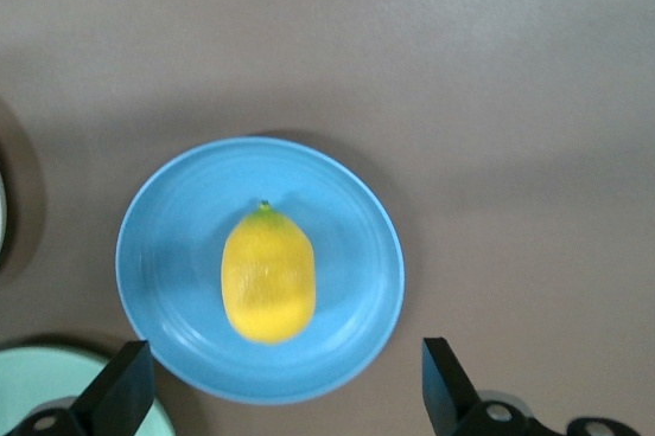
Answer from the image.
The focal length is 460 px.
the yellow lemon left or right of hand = left
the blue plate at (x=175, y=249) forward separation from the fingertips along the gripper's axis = 16 cm
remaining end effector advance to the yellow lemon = 11 cm
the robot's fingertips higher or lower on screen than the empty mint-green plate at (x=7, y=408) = higher
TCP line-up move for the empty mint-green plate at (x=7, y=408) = left: 24 cm, down: 15 cm
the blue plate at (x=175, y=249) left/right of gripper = left
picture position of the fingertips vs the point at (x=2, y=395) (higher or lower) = higher
